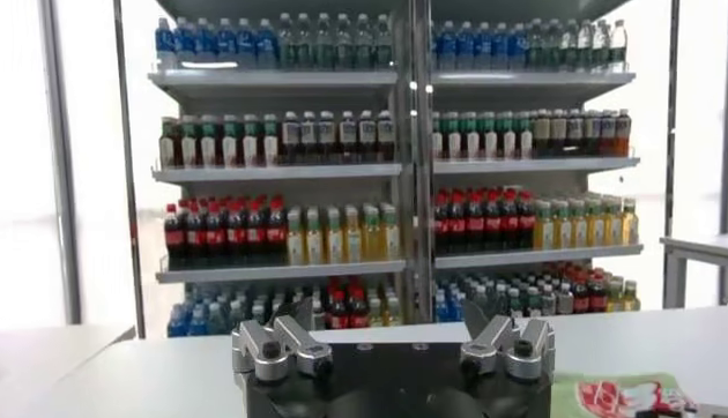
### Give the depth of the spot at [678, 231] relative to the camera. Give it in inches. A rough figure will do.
81 inches

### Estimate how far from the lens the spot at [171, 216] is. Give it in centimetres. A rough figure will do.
128 centimetres

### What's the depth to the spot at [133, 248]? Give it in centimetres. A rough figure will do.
117 centimetres

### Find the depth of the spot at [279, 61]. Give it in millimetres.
1373 millimetres

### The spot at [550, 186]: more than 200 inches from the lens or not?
No

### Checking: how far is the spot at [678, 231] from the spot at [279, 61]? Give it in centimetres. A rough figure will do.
226 centimetres

